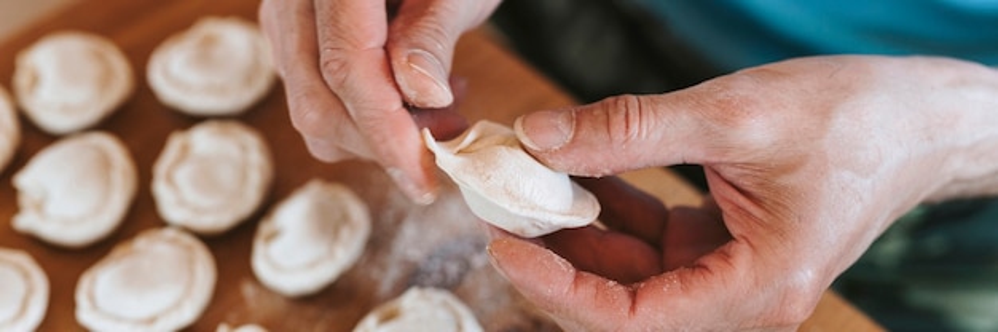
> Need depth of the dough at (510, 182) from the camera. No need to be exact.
~18 inches
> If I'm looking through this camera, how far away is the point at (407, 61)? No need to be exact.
~19 inches
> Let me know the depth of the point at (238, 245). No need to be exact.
~23 inches
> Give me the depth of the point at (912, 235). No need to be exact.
~23 inches
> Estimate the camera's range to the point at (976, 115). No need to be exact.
~20 inches
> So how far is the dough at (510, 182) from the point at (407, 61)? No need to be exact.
~2 inches
